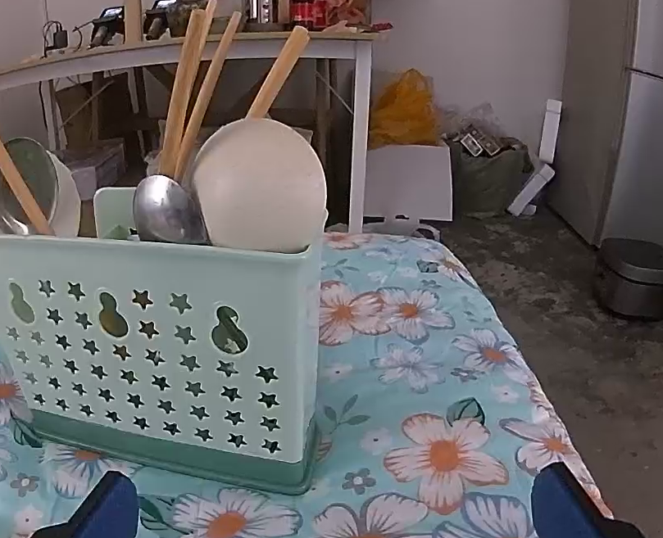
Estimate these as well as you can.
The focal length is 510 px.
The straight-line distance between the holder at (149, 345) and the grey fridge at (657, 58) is 1.9 m.
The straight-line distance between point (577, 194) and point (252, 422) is 2.0 m.
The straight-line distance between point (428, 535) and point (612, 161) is 1.8 m.
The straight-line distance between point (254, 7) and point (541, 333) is 1.2 m.
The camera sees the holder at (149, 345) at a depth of 0.2 m.
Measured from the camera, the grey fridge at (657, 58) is 1.4 m away.
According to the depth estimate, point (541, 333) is 1.3 m from the camera.
